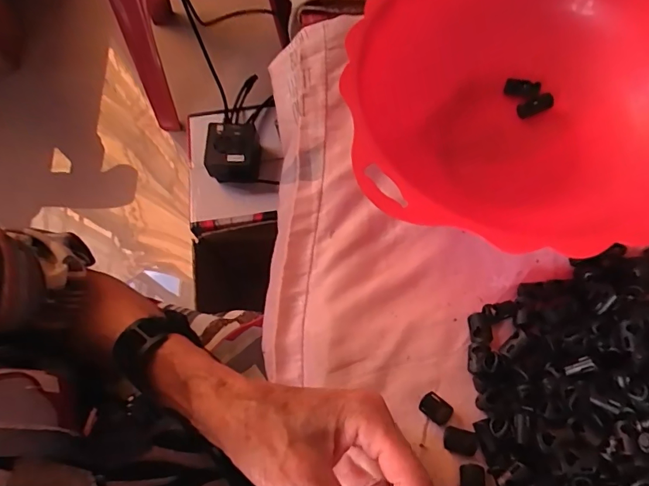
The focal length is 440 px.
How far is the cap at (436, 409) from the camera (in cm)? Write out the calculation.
Edges: (421, 399), (450, 421)
Actual size ~ 2.3 cm
Apparent size = sqrt((450 - 421)**2 + (421 - 399)**2) = 36 px
Depth = focal length * actual size / apparent size = 440 * 2.3 / 36 = 28.1 cm
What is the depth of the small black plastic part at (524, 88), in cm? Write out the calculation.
Edges: (503, 86), (540, 90)
Actual size ~ 3.0 cm
Apparent size = sqrt((540 - 503)**2 + (90 - 86)**2) = 37 px
Depth = focal length * actual size / apparent size = 440 * 3.0 / 37 = 35.7 cm
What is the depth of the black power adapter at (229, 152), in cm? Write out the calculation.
Edges: (233, 122), (233, 184)
Actual size ~ 9.7 cm
Apparent size = 184 - 122 = 62 px
Depth = focal length * actual size / apparent size = 440 * 9.7 / 62 = 68.8 cm
